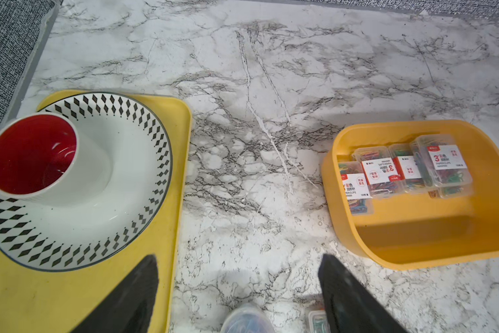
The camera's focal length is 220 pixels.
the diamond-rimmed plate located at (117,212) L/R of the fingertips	left
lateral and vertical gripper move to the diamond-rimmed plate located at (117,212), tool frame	0.15 m left, 0.11 m down
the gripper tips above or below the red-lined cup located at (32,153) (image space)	below
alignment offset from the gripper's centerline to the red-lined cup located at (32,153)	0.22 m left, 0.03 m down
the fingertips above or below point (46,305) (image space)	above
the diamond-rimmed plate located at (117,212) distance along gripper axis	0.14 m
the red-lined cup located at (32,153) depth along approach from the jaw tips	0.15 m
